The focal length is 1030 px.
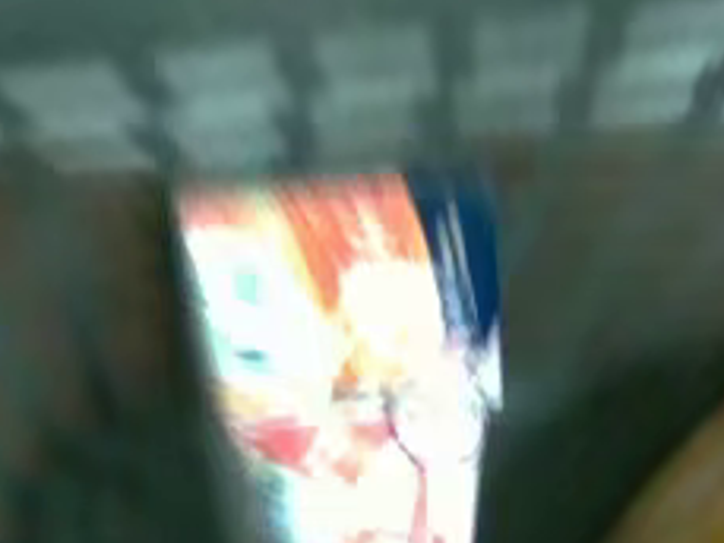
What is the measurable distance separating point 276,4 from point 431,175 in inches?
3.30

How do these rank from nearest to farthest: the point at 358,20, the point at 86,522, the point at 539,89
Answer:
the point at 358,20 < the point at 539,89 < the point at 86,522

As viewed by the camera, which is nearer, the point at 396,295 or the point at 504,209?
the point at 396,295

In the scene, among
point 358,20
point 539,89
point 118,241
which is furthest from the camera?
point 118,241

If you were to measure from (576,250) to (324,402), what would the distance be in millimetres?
117

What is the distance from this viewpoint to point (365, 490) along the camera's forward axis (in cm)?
29.1

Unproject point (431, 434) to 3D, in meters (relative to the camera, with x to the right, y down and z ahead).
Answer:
(0.018, 0.045, 0.294)

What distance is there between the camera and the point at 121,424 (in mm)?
430

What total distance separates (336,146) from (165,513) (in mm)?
206

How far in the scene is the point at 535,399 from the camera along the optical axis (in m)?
0.461

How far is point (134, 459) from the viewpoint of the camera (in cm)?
43.0

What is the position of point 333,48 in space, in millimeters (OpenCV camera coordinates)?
(-8, -55, 260)

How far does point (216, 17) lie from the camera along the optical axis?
244 millimetres

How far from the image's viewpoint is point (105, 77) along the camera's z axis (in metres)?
0.253

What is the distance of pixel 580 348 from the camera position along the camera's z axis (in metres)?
0.431

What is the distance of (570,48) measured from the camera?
0.900ft

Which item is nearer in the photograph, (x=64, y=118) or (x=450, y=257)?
(x=64, y=118)

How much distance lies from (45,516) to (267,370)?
0.160 meters

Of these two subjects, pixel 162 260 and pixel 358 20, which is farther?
pixel 162 260

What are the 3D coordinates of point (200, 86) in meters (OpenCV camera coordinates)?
(-0.042, -0.048, 0.264)

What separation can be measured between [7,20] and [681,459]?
0.296 meters

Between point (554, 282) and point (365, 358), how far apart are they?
110mm

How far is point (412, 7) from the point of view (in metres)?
0.255
